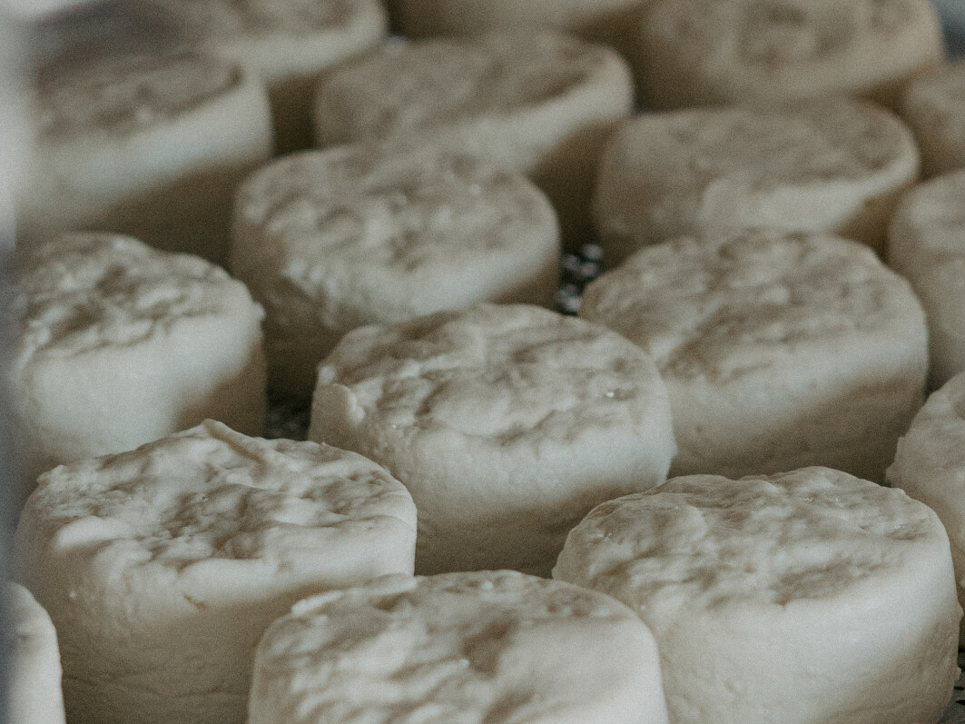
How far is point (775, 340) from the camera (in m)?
0.87
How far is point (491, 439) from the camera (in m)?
0.83
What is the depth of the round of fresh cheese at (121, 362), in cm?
85.1
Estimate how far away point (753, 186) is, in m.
0.95
